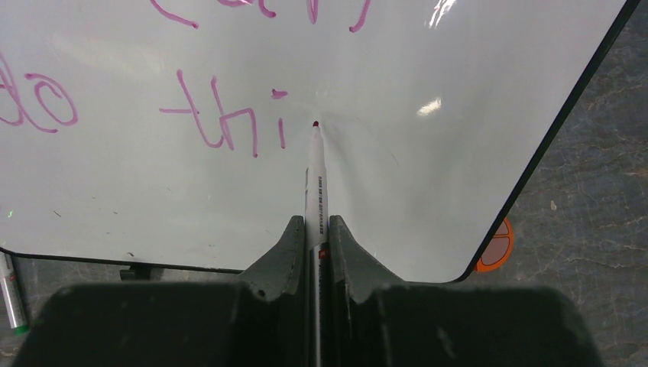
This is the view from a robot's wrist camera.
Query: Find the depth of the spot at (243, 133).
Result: Approx. 0.204 metres
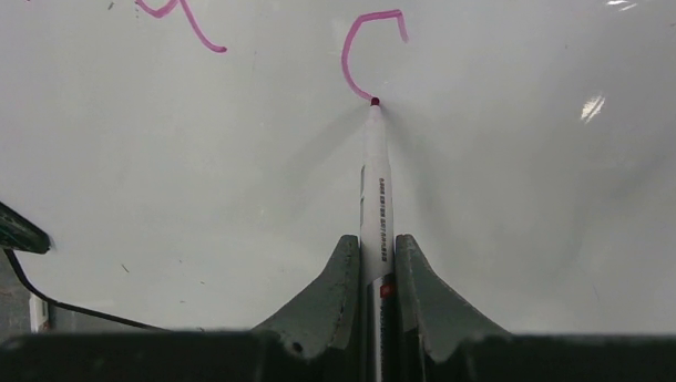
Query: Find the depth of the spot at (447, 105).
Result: Approx. 0.180 metres
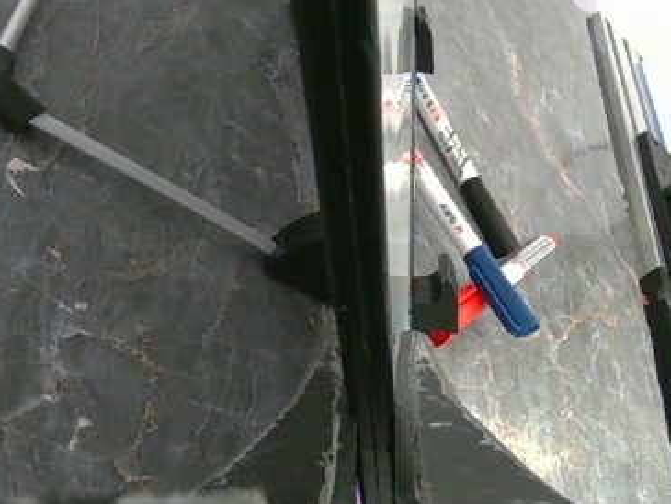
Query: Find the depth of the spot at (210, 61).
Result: Approx. 0.301 metres
